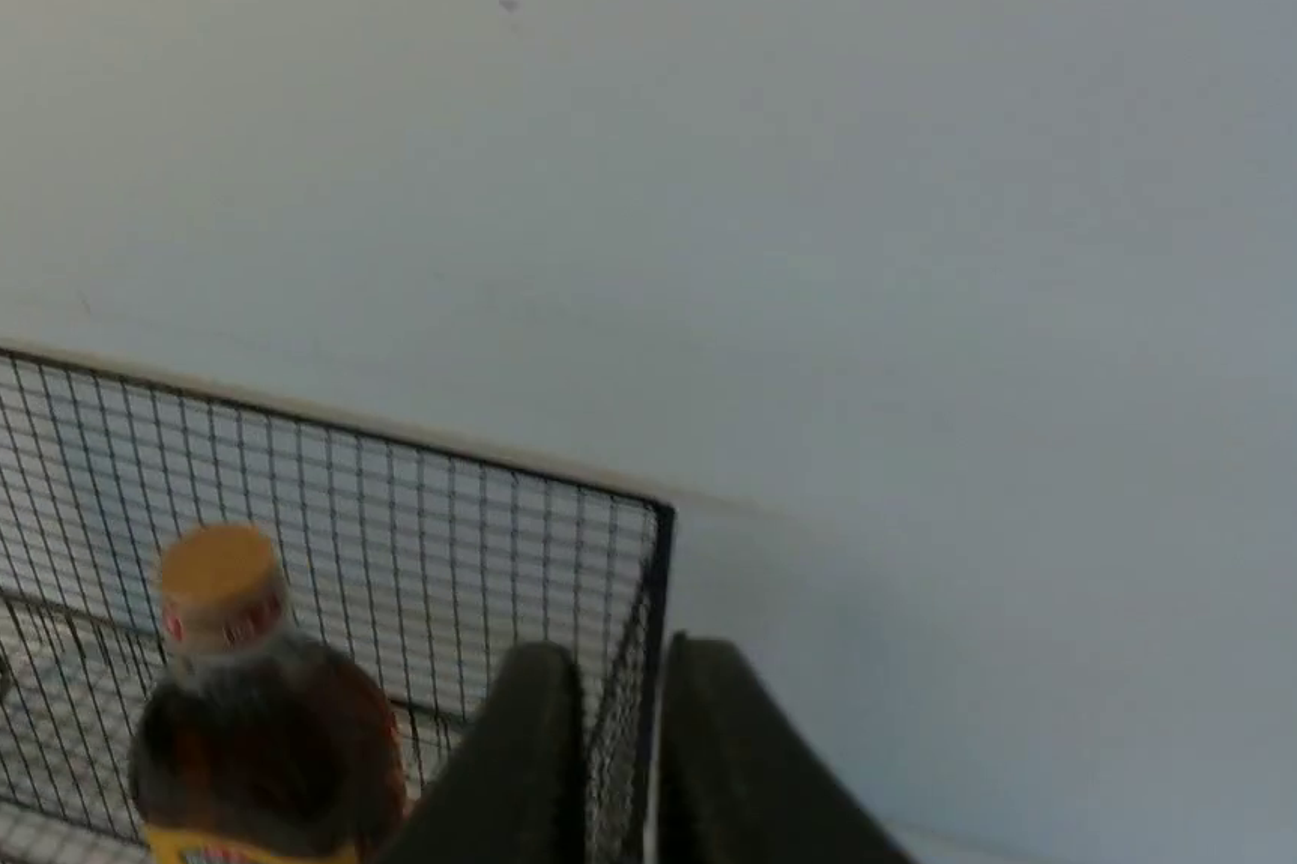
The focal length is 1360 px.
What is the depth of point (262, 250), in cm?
53.9
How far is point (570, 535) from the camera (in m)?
0.596
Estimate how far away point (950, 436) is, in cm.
49.3
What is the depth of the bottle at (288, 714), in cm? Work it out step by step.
Physical span ≈ 8.0 cm
Edge pixels: (140, 714), (396, 714)
Span in the image = 396 - 140 = 256 px
Depth = focal length × physical span / span in the image = 1360 × 8.0 / 256 = 42.5 cm
